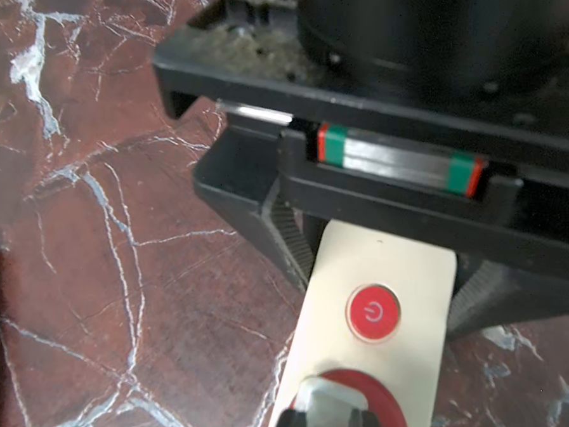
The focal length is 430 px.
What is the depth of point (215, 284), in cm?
17.8
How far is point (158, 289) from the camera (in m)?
0.18
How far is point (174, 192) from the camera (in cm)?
19.8
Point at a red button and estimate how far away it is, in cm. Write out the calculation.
Pixel: (372, 302)
Endpoints: (347, 313), (399, 313)
Size in pixels = 399 - 347 = 52 px
Real size ≈ 1.6 cm
Distance from the camera = focal length × real size / size in pixels = 430 × 1.6 / 52 = 13.2 cm
